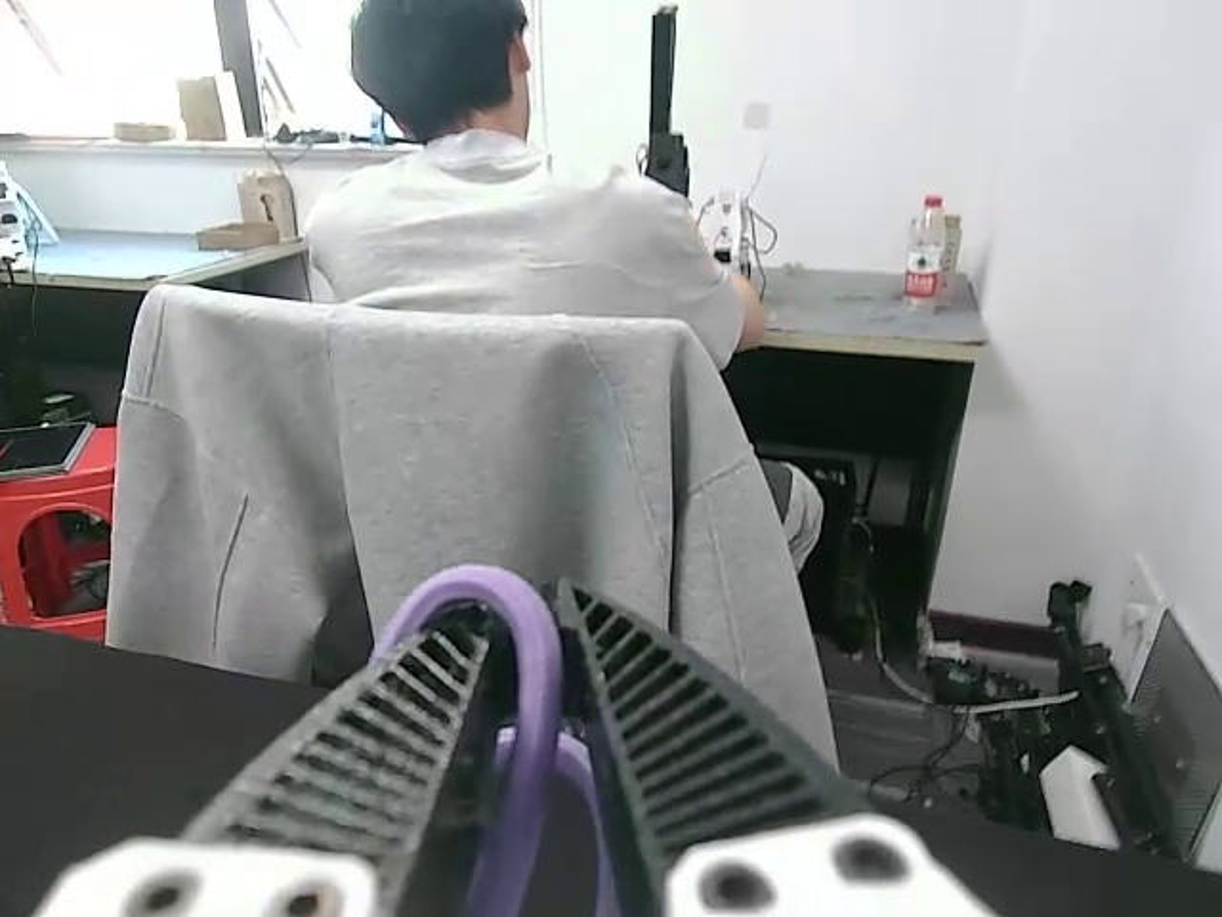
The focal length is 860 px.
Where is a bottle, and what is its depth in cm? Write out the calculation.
Location: (923, 277)
Edge pixels: (920, 305), (933, 195)
Size in the image = sqrt((933 - 920)^2 + (305 - 195)^2) = 111 px
Physical size: about 19.3 cm
Depth = focal length * physical size / size in the image = 860 * 19.3 / 111 = 149.5 cm
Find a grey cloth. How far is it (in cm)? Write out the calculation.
Location: (312, 447)
Edge pixels: (121, 446), (786, 546)
Size in the image = sqrt((786 - 121)^2 + (546 - 446)^2) = 672 px
Physical size: about 55.4 cm
Depth = focal length * physical size / size in the image = 860 * 55.4 / 672 = 70.9 cm
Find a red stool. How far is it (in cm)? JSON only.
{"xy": [31, 501], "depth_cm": 137.5}
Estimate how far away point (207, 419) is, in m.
0.70
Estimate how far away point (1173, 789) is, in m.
1.17
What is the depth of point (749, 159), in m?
1.75
